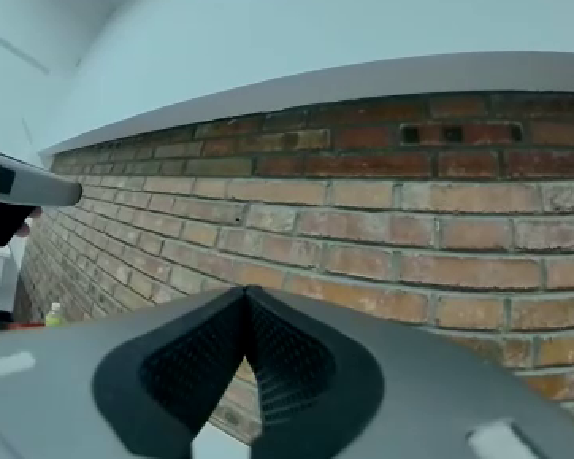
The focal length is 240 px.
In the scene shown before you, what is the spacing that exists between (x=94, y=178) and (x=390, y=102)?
1.189m

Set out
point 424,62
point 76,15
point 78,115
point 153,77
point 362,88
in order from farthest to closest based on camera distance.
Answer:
point 76,15, point 78,115, point 153,77, point 362,88, point 424,62

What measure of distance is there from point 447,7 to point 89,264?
4.066ft

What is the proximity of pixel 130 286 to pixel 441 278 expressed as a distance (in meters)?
0.740

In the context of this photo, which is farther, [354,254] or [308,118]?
[308,118]

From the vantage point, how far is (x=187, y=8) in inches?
23.77

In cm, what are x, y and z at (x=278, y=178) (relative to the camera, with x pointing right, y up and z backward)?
(-1.7, 10.6, -49.7)

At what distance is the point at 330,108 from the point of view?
1.551 ft

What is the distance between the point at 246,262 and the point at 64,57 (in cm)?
250.6

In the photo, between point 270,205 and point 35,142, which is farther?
point 35,142

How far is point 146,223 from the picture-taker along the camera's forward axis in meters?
0.645

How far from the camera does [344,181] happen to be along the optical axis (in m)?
0.439

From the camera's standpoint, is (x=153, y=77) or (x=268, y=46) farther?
(x=153, y=77)

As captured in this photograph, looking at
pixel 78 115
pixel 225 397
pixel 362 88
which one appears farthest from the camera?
pixel 78 115

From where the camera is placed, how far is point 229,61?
1.414 feet

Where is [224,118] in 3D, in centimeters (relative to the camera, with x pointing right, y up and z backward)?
(-17.0, 30.5, -59.6)

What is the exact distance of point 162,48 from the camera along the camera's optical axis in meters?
0.596

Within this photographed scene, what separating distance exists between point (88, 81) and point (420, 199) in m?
1.731

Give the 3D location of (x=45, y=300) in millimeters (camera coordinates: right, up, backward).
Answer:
(-1214, -452, -892)

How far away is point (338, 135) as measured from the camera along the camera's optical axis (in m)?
0.458

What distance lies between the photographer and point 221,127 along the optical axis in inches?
23.37

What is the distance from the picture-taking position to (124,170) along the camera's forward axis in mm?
766

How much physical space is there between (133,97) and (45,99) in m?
1.742
